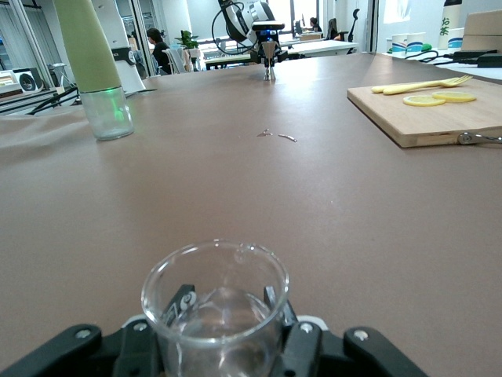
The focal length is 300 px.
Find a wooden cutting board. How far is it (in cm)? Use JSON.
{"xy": [412, 126], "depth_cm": 36.7}
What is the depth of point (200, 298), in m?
0.142
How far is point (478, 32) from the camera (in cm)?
100.2
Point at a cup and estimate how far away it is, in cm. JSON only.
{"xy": [220, 330], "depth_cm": 13.2}
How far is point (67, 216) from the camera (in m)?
0.290
